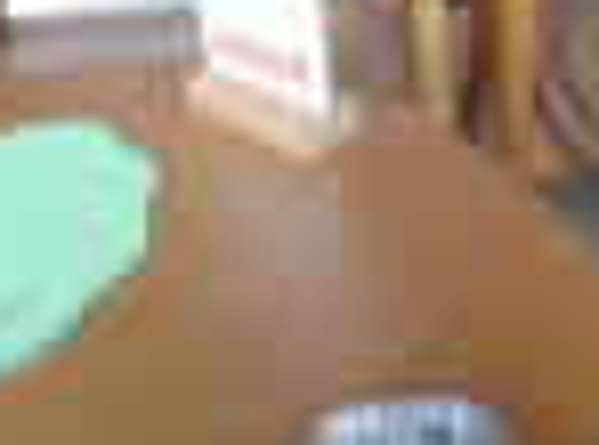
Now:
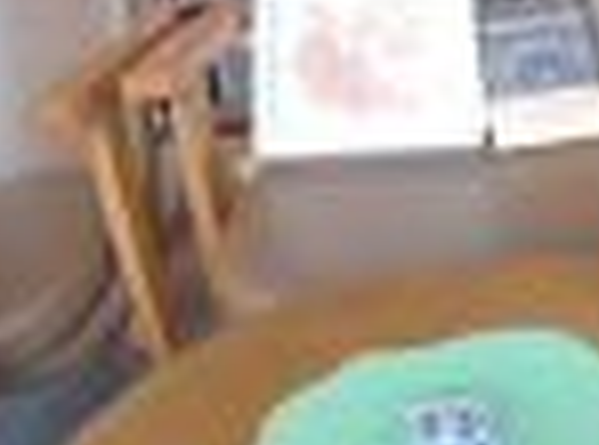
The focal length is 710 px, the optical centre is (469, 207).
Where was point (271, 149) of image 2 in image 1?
[19, 9]
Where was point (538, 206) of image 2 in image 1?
hidden
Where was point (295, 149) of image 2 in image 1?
[42, 9]
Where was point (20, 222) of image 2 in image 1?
out of view
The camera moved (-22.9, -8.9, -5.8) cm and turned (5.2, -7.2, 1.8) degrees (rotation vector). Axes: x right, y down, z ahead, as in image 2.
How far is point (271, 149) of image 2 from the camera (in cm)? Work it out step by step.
Match in image 1: (19, 9)
Lens distortion: too large to triangulate
Depth by eye ≈ 90.0 cm
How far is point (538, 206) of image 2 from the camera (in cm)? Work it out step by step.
Match in image 1: hidden, so can't triangulate
Depth by eye ≈ 77.8 cm
